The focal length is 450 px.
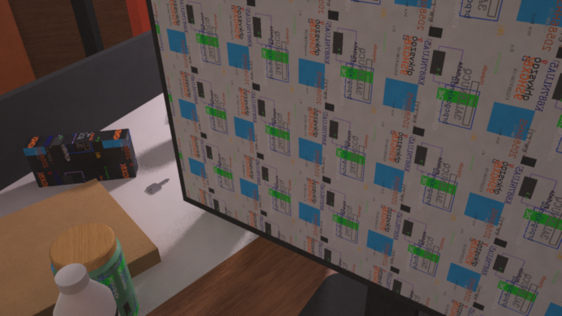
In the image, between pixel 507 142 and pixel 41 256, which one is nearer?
pixel 507 142

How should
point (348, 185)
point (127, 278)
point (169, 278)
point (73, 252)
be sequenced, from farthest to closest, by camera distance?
point (169, 278), point (127, 278), point (73, 252), point (348, 185)

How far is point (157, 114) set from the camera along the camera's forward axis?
3.501 ft

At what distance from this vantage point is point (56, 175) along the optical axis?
2.723 ft

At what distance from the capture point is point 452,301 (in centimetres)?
43.0

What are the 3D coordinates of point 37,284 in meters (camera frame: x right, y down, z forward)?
(-0.330, 0.171, 0.610)

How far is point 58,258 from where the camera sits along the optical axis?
1.661 ft

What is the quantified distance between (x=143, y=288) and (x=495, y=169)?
497 millimetres

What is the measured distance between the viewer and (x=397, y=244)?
0.434 metres

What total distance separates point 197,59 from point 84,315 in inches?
11.25

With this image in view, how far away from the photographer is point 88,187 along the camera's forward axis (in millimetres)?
786

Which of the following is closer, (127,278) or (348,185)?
(348,185)

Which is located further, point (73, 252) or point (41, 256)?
point (41, 256)

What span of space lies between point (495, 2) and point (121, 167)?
71.5 cm

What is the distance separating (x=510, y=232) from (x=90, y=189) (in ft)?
2.186

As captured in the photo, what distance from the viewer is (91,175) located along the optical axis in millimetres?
841

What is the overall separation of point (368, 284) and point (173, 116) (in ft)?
0.968

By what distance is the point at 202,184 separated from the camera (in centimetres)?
57.3

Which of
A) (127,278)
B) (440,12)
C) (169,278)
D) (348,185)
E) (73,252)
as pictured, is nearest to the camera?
(440,12)

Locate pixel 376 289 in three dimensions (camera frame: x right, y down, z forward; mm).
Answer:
(102, 142, 485)

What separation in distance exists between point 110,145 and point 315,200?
491 millimetres

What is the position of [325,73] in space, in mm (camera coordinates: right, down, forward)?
(38, -72, 385)

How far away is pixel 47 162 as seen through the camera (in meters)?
0.812
